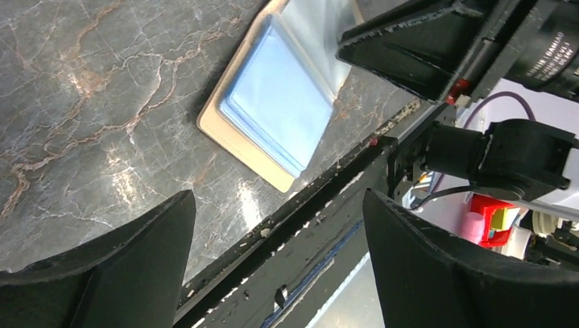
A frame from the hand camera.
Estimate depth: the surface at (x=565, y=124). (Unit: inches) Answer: ~24.0 inches
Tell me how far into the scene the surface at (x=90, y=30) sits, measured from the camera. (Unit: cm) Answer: ~14.5 centimetres
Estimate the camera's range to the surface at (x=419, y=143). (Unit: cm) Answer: ~44.1 centimetres
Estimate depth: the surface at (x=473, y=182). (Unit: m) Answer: ~0.407 metres
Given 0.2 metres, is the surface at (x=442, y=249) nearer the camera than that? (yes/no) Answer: yes
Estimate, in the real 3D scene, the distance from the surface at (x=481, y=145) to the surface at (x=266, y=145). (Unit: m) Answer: ~0.295 metres
